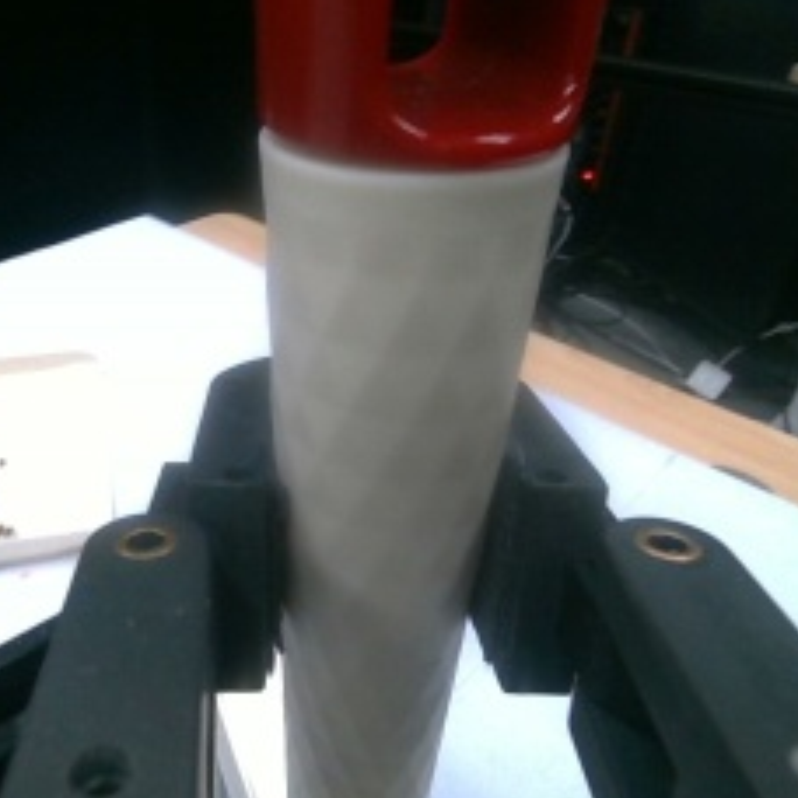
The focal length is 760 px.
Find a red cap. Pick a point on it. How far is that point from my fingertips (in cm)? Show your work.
Where the fingertips would meet: pixel (359, 446), depth ≈ 11.2 cm
Red cap: pixel (474, 106), depth ≈ 5.8 cm
Forward = object depth - fingertip depth = 5.8 - 11.2 = -5.4 cm
Right of the fingertips ≈ 0.5 cm
Down from the fingertips ≈ -2.9 cm
Total distance = √(forward² + right² + down²) = √((-5.4)² + 0.5² + (-2.9)²) = 6.1 cm
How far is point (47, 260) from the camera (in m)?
0.641
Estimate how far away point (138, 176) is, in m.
1.397
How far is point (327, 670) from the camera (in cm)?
8.9
